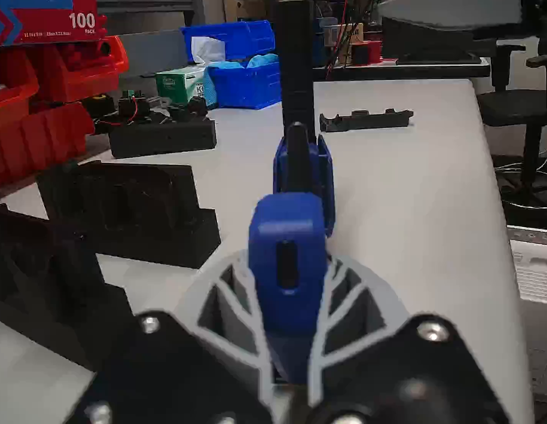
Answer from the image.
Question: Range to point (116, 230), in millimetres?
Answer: around 252 mm

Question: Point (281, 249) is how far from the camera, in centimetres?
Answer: around 10.6 cm

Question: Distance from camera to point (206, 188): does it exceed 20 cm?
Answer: yes

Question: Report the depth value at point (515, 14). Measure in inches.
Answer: around 6.8 in

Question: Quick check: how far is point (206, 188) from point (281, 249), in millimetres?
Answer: around 263 mm

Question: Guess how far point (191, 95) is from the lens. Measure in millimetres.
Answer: around 677 mm

